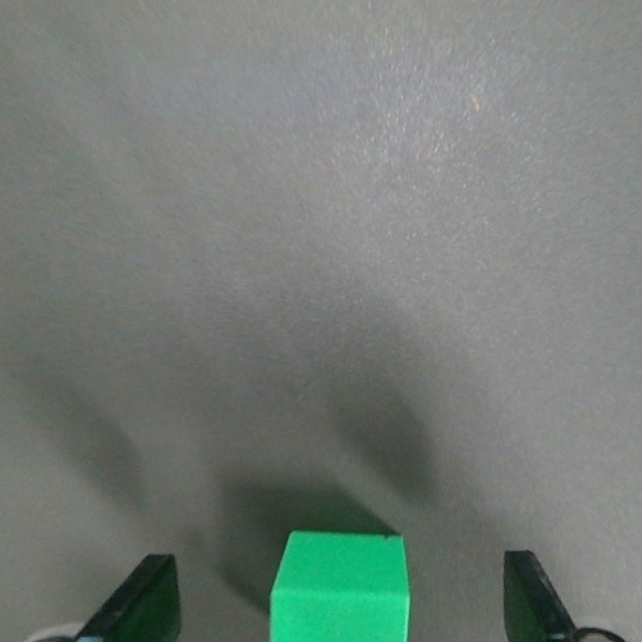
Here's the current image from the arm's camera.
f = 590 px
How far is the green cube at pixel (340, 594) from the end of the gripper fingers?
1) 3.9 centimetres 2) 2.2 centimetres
2

